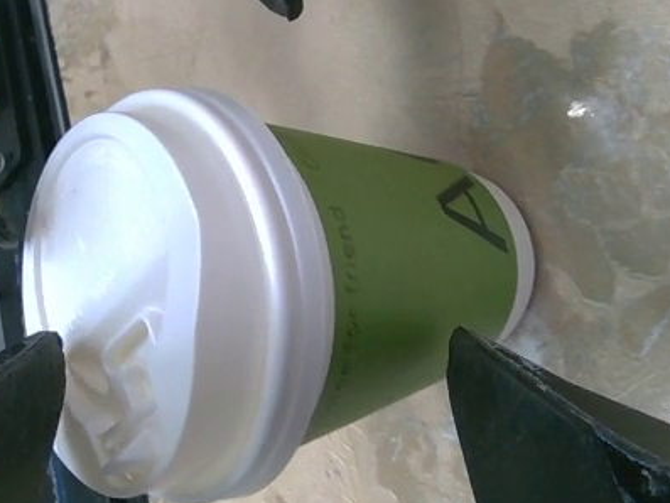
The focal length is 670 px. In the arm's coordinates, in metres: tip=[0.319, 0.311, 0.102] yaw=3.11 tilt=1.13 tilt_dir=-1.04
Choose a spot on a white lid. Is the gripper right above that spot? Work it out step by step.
White lid: at (181, 279)
Going straight down, the gripper lands at: (253, 345)
Error right in the image: about 0.019 m, ignoring height (the point only appears left of the landing spot because of the viewpoint)
Error up in the image: about 0.016 m
Image right, in the arm's axes = (cos(yaw), sin(yaw)) = (cos(3.11), sin(3.11)) = (-1.000, 0.032)
Image up, in the arm's axes = (-sin(yaw), cos(yaw)) = (-0.032, -1.000)
Move = error right * image right + error up * image up = 0.019 * (-1.000, 0.032) + 0.016 * (-0.032, -1.000) = (-0.020, -0.015) m
Goal = tip + move = (0.319, 0.311) + (-0.020, -0.015) = (0.299, 0.296) m
Distance to move = sqrt((-0.020)^2 + (-0.015)^2) = 0.025 m
Lined up (within 0.02 m)? 0.025 >= 0.02, so no
